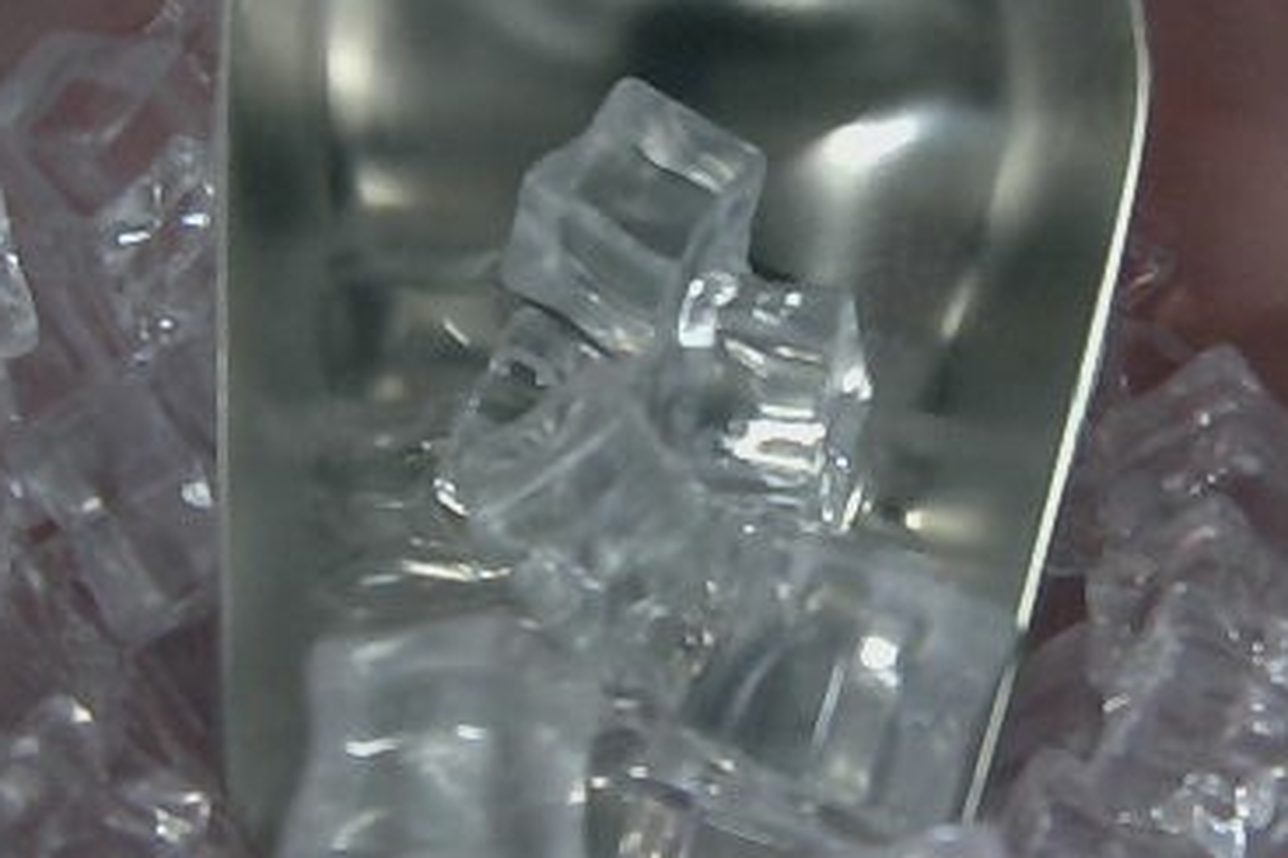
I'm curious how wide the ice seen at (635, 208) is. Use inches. The ice seen at (635, 208): about 0.9 in.
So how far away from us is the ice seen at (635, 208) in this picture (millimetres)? Looks like 182 mm.
